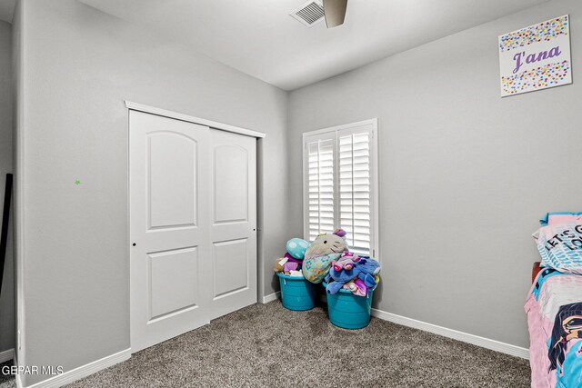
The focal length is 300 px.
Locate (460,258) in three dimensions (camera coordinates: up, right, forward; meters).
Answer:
(-0.56, 1.47, 2.56)

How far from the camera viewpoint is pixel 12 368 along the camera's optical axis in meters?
2.25

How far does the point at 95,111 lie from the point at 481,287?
3.37 metres

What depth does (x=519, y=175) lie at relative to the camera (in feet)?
7.50

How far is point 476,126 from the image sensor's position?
8.14 feet

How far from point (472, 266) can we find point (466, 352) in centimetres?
68

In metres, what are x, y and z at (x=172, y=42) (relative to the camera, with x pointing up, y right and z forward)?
(1.38, -1.08, 2.68)

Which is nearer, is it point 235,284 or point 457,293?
point 457,293

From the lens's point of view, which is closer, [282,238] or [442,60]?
[442,60]

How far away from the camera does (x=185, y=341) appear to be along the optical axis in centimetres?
260

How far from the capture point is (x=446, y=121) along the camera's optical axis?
2633mm

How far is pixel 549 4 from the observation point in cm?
215

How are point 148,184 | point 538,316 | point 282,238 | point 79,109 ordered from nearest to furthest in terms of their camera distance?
point 538,316, point 79,109, point 148,184, point 282,238

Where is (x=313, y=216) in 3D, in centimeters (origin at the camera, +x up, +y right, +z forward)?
(-28, 27, 359)

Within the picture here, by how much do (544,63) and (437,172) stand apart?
106cm

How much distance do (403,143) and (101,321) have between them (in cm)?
299

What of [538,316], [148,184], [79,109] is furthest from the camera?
[148,184]

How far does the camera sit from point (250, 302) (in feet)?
11.4

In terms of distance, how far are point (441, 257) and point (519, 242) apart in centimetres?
60

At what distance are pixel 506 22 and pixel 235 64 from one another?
242cm

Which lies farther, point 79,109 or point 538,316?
point 79,109

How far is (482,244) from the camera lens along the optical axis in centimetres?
245

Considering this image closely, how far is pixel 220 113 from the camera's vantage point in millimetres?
3111
